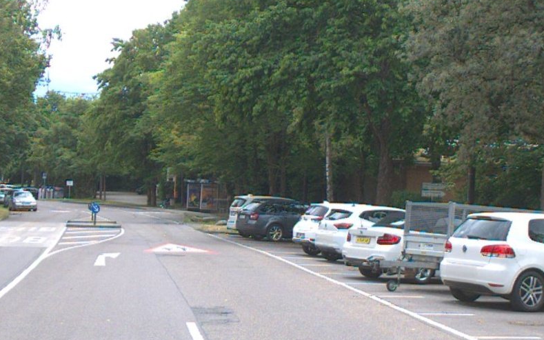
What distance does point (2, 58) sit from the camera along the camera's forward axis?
55268 millimetres

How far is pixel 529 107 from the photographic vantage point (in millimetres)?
27265

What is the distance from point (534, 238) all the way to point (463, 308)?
163 centimetres

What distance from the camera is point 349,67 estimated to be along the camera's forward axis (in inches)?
1424

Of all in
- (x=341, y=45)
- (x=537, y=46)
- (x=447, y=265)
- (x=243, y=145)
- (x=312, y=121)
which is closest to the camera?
(x=447, y=265)

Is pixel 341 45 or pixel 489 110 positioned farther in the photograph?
pixel 341 45

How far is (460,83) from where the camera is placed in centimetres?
2605

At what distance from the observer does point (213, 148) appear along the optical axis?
69074mm

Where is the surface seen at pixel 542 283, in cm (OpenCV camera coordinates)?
(418, 167, 1748)

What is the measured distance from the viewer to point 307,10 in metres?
42.2

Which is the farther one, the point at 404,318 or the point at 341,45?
the point at 341,45

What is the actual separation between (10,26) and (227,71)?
85.6 feet

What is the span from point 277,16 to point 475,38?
1191 centimetres

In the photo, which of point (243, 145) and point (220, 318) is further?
point (243, 145)

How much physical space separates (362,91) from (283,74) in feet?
26.8

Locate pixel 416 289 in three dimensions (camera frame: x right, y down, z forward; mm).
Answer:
(2642, 2075, 20451)

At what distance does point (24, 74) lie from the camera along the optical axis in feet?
197

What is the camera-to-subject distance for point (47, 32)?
72.6 meters

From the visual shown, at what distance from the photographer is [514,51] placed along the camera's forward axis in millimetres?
24910

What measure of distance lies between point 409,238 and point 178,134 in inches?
2268

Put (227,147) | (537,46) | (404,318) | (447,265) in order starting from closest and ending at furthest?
(404,318), (447,265), (537,46), (227,147)

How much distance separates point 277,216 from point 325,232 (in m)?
12.2

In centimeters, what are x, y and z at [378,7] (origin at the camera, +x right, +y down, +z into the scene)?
(342, -496, 3616)
